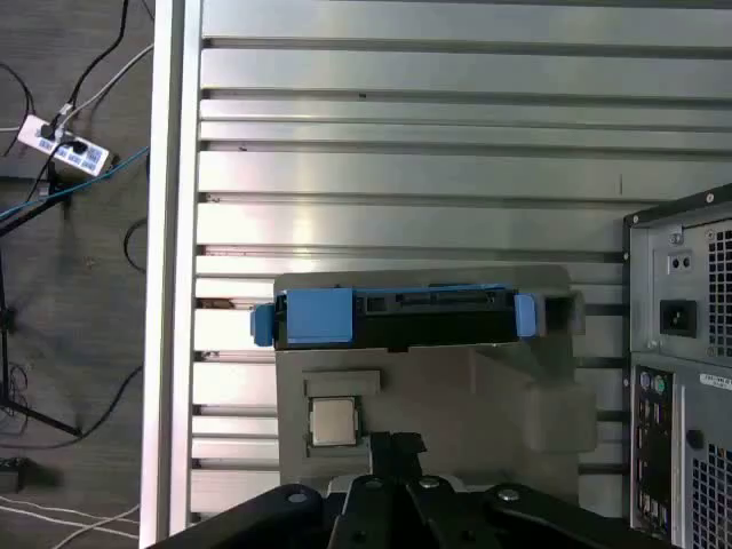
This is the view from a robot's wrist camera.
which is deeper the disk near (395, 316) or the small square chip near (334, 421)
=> the small square chip
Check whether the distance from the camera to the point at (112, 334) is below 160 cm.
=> Yes
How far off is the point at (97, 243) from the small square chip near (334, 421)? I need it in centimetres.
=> I get 111.8 cm.
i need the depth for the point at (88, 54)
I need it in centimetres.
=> Estimated at 120.8 cm.
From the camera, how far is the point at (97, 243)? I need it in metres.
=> I'd estimate 1.186 m.
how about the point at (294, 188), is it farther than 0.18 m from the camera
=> Yes
